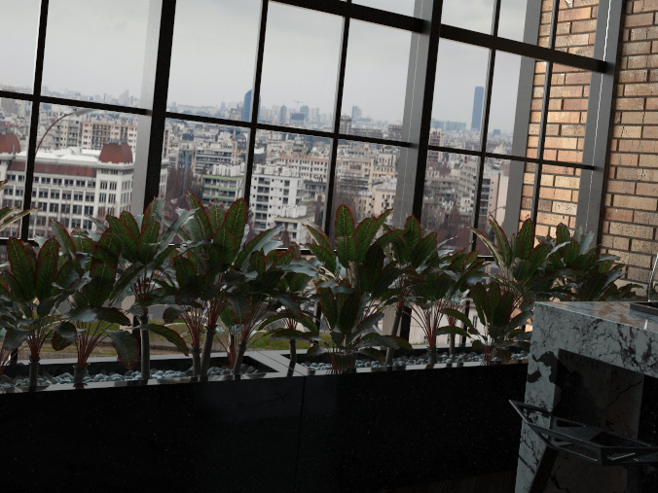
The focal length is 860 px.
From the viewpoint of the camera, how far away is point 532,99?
13.9 ft

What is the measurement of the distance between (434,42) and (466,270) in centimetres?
106

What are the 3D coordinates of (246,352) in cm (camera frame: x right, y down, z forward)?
(-31, 40, 335)

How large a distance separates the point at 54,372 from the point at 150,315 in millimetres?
506

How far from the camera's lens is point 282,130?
3.54m

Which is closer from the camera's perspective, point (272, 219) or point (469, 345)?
point (272, 219)

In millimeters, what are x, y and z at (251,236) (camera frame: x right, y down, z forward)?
(-314, -41, 3539)

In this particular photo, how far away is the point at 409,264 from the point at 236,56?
1074mm

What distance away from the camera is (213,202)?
3169mm

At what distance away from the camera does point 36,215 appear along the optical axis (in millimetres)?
3096

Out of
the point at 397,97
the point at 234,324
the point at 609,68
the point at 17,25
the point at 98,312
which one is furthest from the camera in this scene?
the point at 609,68

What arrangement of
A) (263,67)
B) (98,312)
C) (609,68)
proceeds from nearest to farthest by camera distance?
(98,312), (263,67), (609,68)

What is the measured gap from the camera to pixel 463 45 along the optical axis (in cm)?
397

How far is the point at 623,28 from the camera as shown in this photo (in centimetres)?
440

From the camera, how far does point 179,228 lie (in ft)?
9.82

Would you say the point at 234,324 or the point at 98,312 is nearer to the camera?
the point at 98,312

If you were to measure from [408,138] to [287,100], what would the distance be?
0.64 meters

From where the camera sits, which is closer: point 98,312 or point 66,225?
point 98,312

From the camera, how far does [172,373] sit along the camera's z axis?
305 centimetres

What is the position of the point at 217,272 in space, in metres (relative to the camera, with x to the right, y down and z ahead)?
(-0.37, 0.09, 2.93)

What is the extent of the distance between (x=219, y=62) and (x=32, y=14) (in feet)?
2.31

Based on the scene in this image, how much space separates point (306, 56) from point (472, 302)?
50.8 inches

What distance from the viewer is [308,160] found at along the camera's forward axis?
11.9 ft
